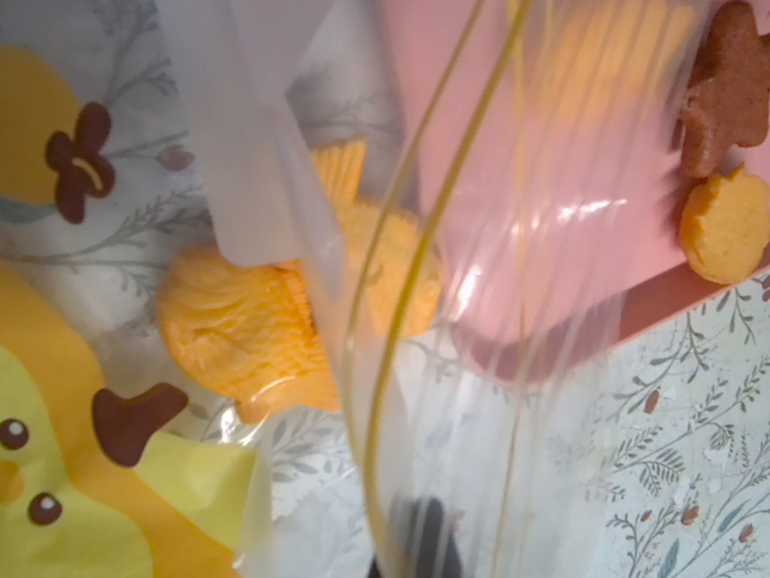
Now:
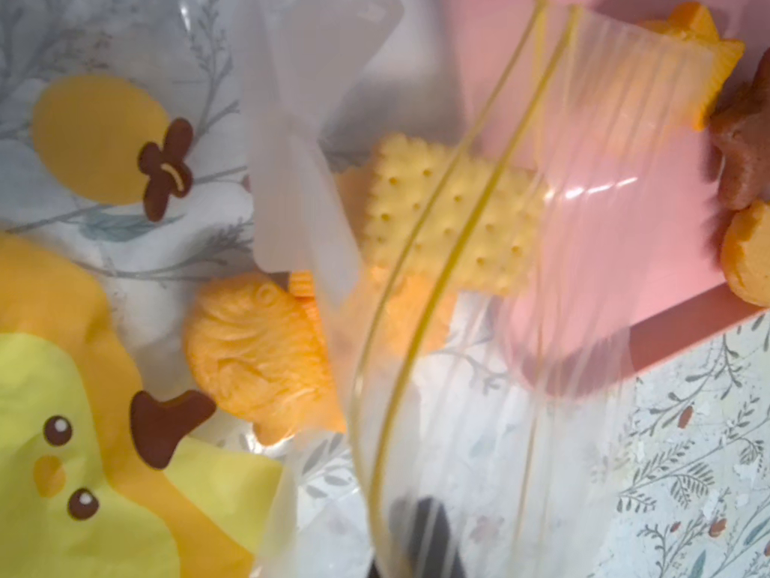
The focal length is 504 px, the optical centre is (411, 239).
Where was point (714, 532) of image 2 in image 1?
[686, 520]
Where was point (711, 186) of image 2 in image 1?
[672, 156]
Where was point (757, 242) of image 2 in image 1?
[715, 217]
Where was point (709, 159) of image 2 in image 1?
[664, 133]
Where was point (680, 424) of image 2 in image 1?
[646, 409]
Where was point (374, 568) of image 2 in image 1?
on the gripper
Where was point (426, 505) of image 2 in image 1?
on the gripper
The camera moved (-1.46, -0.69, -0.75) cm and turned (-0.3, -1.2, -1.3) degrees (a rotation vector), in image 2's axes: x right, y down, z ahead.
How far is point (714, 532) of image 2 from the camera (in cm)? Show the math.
Match in image 1: (686, 520)
Lens distortion: small, but non-square pixels can throw off triangulation
Depth by eye ≈ 25.8 cm
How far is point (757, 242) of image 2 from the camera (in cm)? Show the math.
Match in image 1: (715, 217)
Lens distortion: small
With the camera's turn undone = (715, 217) rotated by (0.3, 1.2, 1.3) degrees = (730, 221)
Parallax in x = 730 − 757 = -27 px
Pixels from centre = 730 − 411 = 319 px
Depth = (focal length × move right − pixels from centre × move ahead) / parallax = (504 × (-1.46) − 319 × (-0.75)) / (-27) = (-735.84 − (-239.25)) / (-27) = -496.59 / (-27) = 18.4 cm
